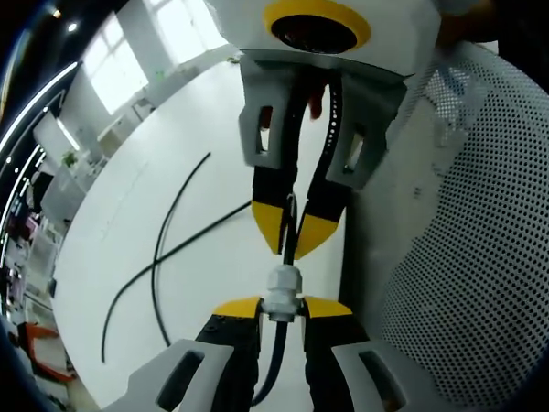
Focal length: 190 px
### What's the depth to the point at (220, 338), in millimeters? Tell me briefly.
The camera is separated from the point at (220, 338) by 60 mm.

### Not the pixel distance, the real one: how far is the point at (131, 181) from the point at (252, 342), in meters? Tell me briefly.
The straight-line distance between the point at (131, 181) and the point at (252, 342) is 0.629 m.

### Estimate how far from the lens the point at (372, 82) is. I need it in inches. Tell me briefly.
Along the camera's viewing axis, the point at (372, 82) is 2.6 in out.

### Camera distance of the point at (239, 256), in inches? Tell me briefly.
Looking through the camera, the point at (239, 256) is about 9.6 in away.

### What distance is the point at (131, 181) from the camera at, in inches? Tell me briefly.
The depth of the point at (131, 181) is 19.1 in.

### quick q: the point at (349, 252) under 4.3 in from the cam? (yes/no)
no

